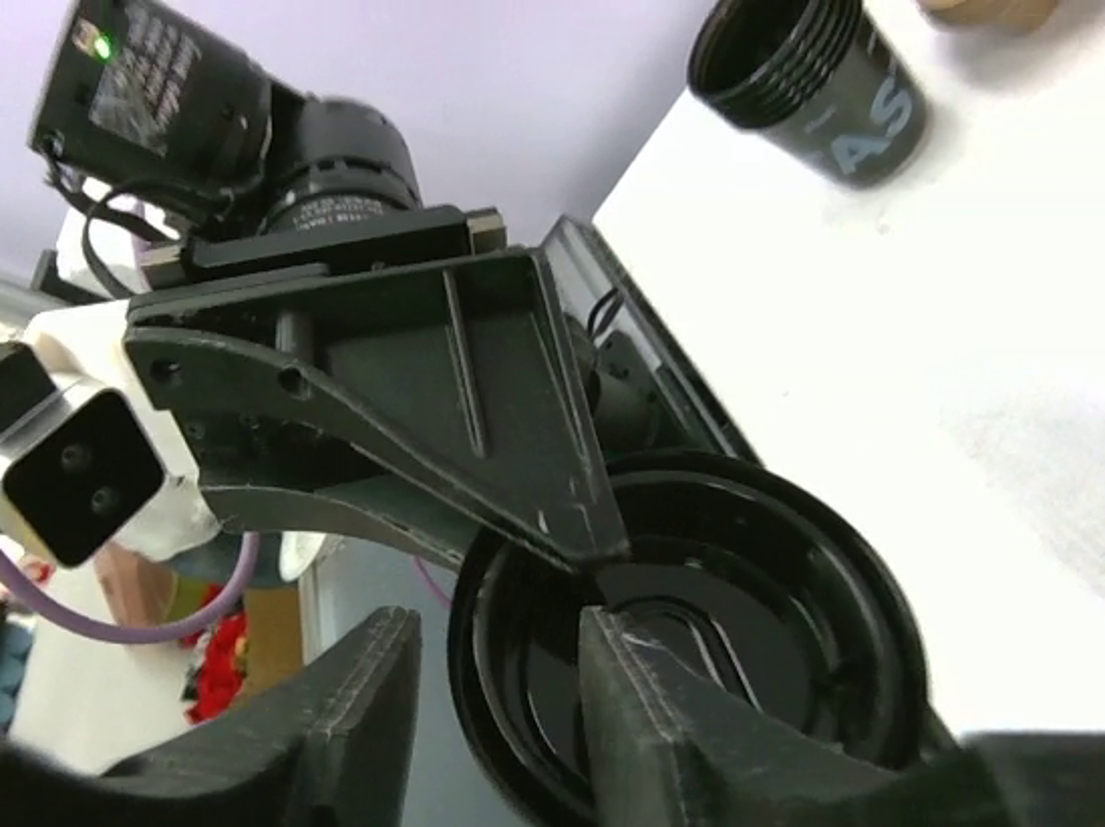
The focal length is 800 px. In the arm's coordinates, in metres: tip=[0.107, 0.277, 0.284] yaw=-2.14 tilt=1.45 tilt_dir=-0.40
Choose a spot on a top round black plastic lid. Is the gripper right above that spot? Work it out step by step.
Top round black plastic lid: pixel (751, 578)
Spot straight below the gripper: (1089, 746)
Gap right in the picture ~ 0.015 m (measured parallel to the ground, though from here the point appears left of the landing spot)
Gap up in the picture ~ 0.010 m
Picture right, in the arm's axes = (cos(yaw), sin(yaw)) = (cos(-2.14), sin(-2.14)) = (-0.539, -0.842)
Picture up, in the arm's axes = (-sin(yaw), cos(yaw)) = (0.842, -0.539)
Move = gap right * picture right + gap up * picture up = 0.015 * (-0.539, -0.842) + 0.010 * (0.842, -0.539) = (0.000, -0.018) m
New position = tip + move = (0.107, 0.277) + (0.000, -0.018) = (0.107, 0.259) m
Length of the move = sqrt(0.000**2 + (-0.018)**2) = 0.018 m
Lined up (within 0.02 m)? 0.018 < 0.02, so yes
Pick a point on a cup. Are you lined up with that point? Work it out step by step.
Cup: pixel (804, 75)
Spot straight below the gripper: (1089, 746)
Gap right in the picture ~ 0.006 m (measured parallel to the ground, though from here the point appears left of the landing spot)
Gap up in the picture ~ 0.312 m
Picture right, in the arm's axes = (cos(yaw), sin(yaw)) = (cos(-2.14), sin(-2.14)) = (-0.539, -0.842)
Picture up, in the arm's axes = (-sin(yaw), cos(yaw)) = (0.842, -0.539)
Move = gap right * picture right + gap up * picture up = 0.006 * (-0.539, -0.842) + 0.312 * (0.842, -0.539) = (0.259, -0.173) m
New position = tip + move = (0.107, 0.277) + (0.259, -0.173) = (0.366, 0.104) m
Length of the move = sqrt(0.259**2 + (-0.173)**2) = 0.311 m
Lined up (within 0.02 m)? 0.311 >= 0.02, so no
